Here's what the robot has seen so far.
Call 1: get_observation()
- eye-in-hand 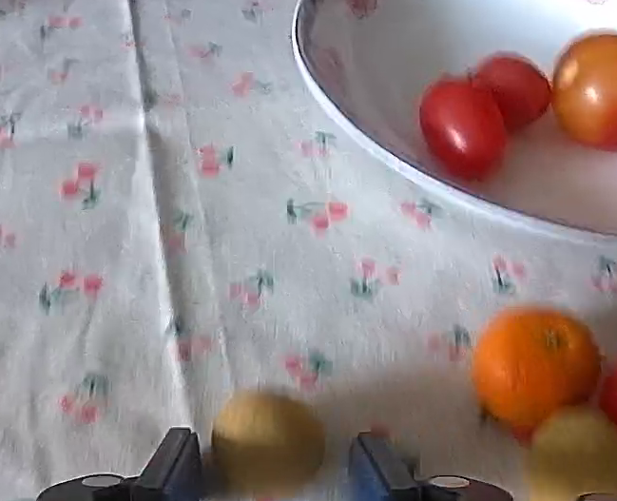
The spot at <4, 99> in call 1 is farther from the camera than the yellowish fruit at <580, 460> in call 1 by 11.2 centimeters.
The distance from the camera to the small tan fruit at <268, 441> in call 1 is 14.9 centimeters.
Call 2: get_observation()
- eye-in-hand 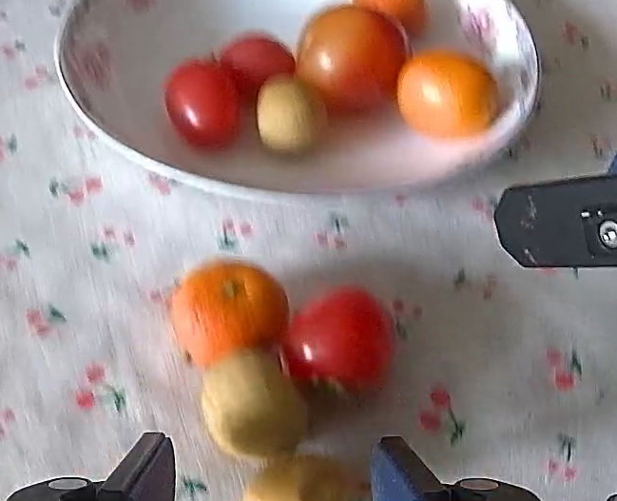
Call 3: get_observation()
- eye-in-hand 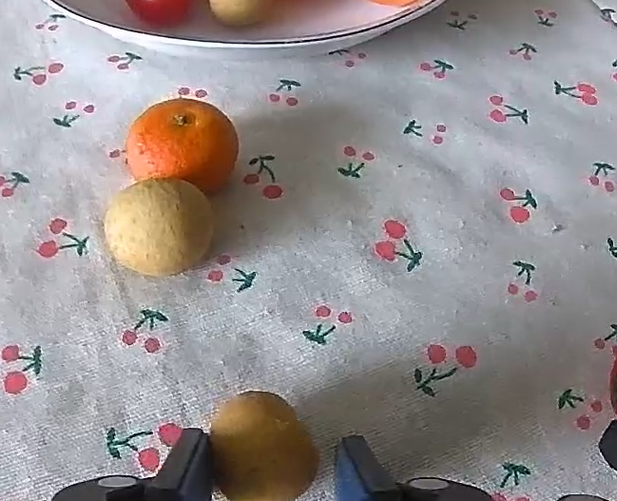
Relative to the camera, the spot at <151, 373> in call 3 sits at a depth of 18.0 centimeters.
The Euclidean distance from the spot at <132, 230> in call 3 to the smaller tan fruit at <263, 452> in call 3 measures 7.2 centimeters.
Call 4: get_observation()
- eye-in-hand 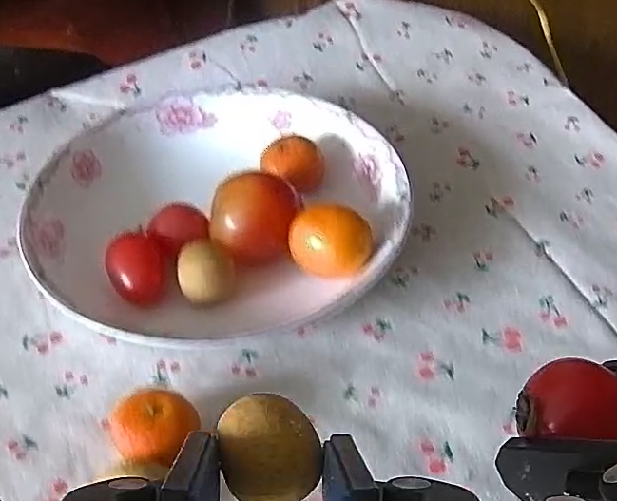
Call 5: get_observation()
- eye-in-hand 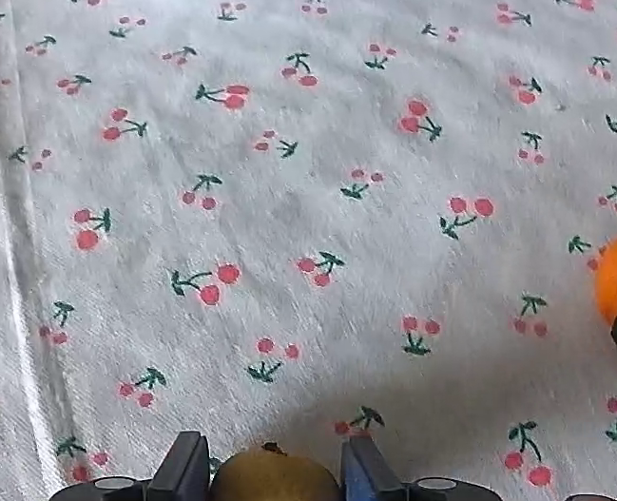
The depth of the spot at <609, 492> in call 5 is 16.8 centimeters.
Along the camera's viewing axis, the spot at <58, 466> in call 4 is 25.6 centimeters out.
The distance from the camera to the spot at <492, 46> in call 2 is 27.7 centimeters.
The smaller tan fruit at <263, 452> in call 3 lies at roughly 14.3 centimeters from the camera.
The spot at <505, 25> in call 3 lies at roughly 28.0 centimeters from the camera.
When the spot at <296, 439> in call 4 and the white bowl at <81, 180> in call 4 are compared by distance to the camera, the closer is the spot at <296, 439> in call 4.
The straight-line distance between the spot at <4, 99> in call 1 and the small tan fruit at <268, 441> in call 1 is 18.4 centimeters.
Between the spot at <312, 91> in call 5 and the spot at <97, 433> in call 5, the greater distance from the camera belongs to the spot at <312, 91> in call 5.
